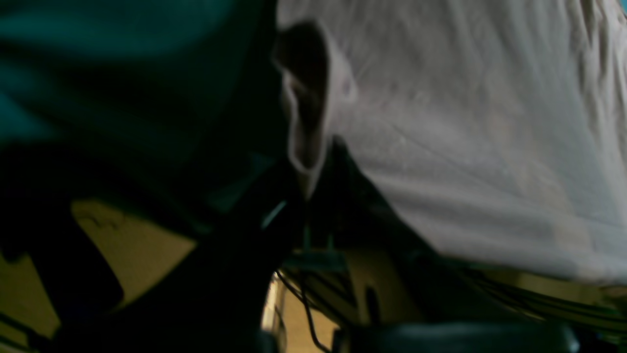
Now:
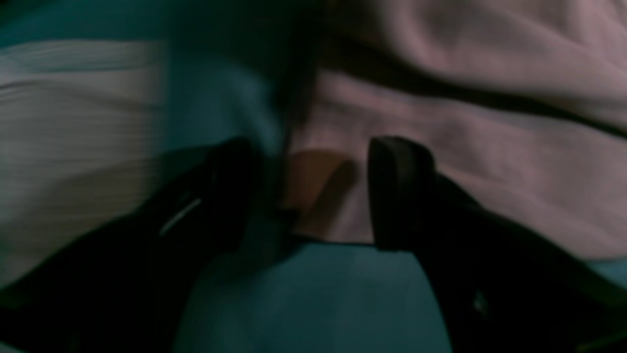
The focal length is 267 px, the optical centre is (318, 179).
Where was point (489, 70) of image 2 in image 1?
out of view
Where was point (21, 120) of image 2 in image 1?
out of view
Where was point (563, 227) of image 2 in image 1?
[486, 35]
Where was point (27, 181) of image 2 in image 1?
out of view
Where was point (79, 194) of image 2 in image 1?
out of view
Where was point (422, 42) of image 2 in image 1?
out of view
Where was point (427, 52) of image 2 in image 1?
out of view
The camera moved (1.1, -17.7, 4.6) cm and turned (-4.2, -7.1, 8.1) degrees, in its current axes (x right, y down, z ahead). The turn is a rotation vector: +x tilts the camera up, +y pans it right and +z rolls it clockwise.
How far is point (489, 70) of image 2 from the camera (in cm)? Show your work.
In image 1: out of view, so can't triangulate
Depth ≈ 12.3 cm
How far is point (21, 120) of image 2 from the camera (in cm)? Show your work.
In image 1: out of view, so can't triangulate
Depth ≈ 9.2 cm
